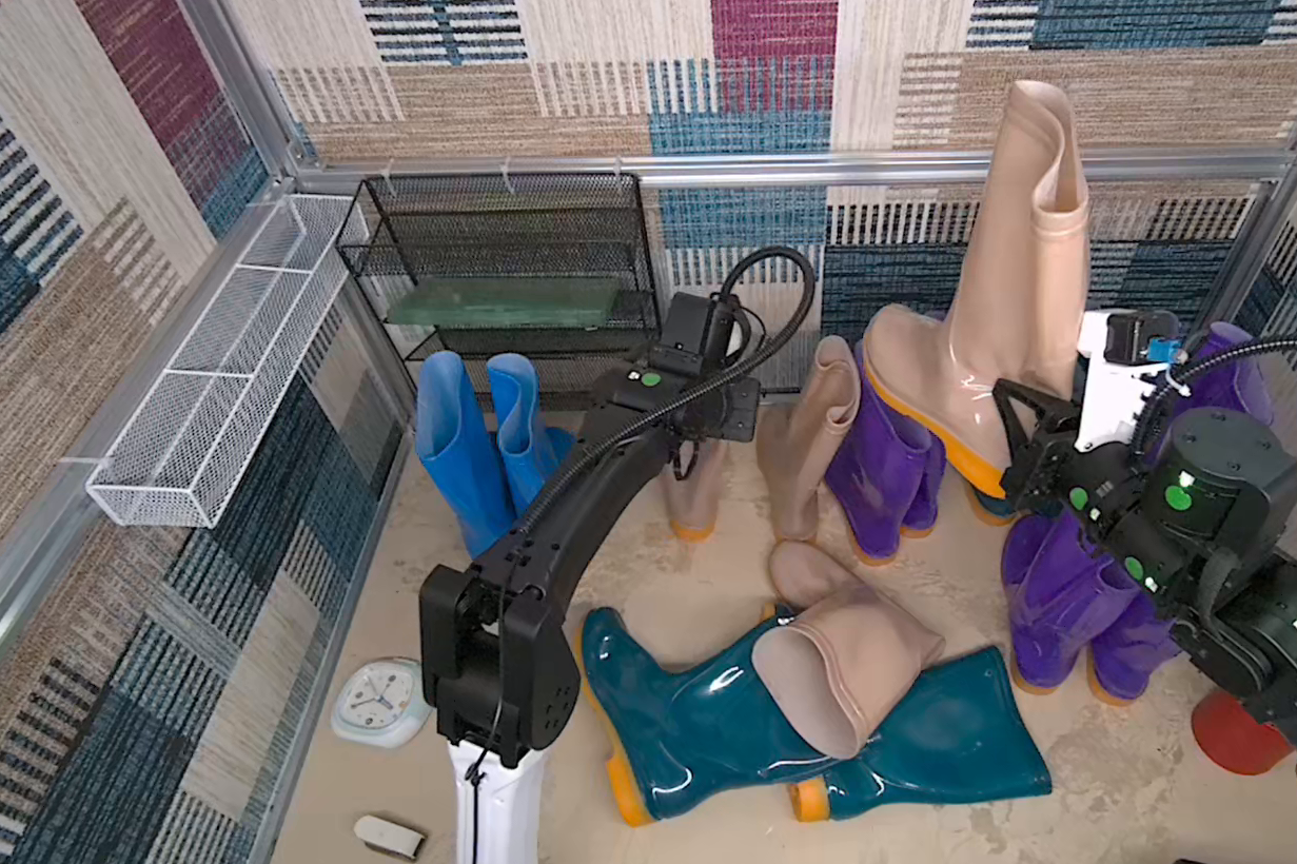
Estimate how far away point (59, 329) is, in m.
0.647
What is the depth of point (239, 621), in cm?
86.1
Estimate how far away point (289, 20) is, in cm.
83.3
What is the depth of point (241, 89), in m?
0.853
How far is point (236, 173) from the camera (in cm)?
87.9
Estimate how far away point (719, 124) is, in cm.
93.3
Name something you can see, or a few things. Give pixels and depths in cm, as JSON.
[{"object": "blue boot standing left", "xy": [452, 438], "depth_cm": 82.6}, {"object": "white wire mesh basket", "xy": [178, 453], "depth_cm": 71.9}, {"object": "green pad on shelf", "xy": [428, 301], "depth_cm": 99.7}]
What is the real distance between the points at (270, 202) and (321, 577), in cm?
45.5
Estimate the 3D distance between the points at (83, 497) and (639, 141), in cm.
65.0
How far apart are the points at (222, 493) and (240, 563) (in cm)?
21.2
